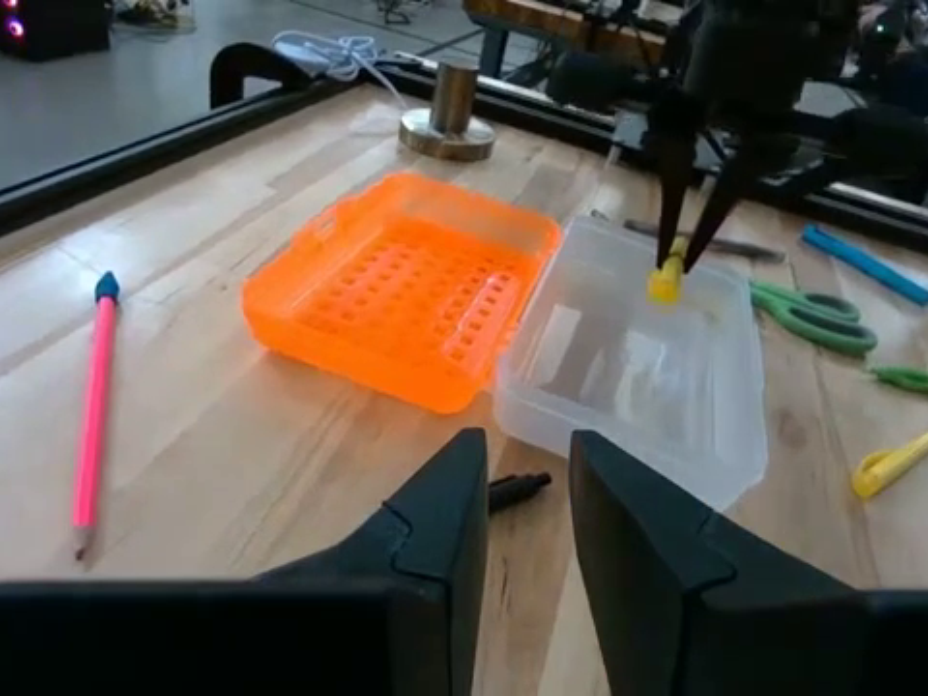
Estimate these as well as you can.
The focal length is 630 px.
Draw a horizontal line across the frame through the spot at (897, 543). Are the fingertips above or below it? above
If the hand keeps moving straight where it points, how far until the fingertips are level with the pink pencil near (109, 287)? ~227 mm
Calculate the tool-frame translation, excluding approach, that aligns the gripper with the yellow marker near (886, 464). right 215 mm, down 120 mm
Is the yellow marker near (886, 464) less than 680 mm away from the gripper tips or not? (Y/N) Y
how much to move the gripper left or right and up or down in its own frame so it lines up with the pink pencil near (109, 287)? left 209 mm, down 24 mm
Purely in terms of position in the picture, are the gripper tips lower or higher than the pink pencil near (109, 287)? lower
